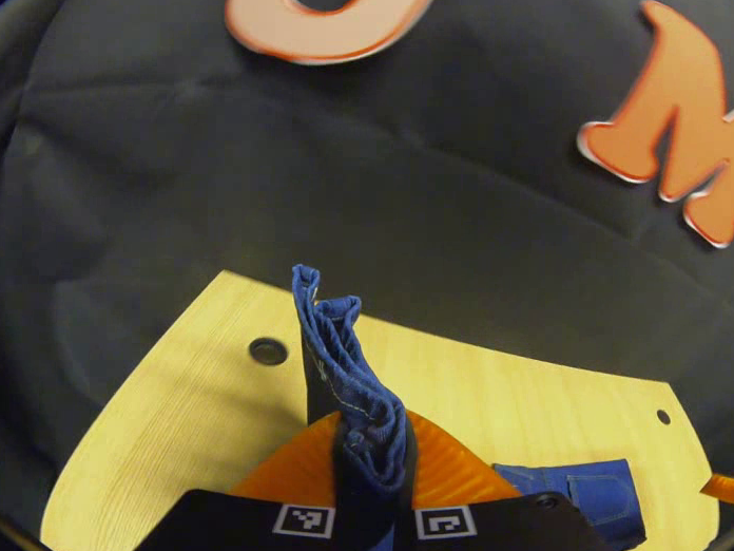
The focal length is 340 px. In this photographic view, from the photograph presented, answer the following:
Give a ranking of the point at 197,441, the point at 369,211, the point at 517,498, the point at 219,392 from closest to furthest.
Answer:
the point at 517,498 → the point at 197,441 → the point at 219,392 → the point at 369,211

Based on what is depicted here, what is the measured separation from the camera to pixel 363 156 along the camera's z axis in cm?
39.1

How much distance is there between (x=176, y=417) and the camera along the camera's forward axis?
11.68 inches

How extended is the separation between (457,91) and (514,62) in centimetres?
8.1

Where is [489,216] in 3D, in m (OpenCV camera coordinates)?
(0.162, -0.087, 0.417)

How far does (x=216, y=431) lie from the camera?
0.30 metres

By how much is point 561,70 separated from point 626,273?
0.37 m

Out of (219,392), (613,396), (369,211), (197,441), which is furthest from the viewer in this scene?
(613,396)

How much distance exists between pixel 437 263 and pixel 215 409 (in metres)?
0.37

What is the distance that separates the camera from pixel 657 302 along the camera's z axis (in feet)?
1.49

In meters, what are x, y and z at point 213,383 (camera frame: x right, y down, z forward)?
(-0.187, 0.149, 0.361)

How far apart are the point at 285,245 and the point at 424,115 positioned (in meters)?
0.29

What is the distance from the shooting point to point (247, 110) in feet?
1.20

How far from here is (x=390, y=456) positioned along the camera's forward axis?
9.7 cm

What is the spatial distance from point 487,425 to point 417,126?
0.46 m

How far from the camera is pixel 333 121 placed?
0.36 metres

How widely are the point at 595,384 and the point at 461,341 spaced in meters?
0.35

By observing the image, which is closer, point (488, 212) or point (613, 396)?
point (488, 212)

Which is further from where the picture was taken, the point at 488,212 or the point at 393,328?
the point at 393,328

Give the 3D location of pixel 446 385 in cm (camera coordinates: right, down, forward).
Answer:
(12.2, 19.3, 48.3)

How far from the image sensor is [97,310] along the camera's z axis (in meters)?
0.49

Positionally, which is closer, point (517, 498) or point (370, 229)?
point (517, 498)

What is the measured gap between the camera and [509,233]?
0.43 m
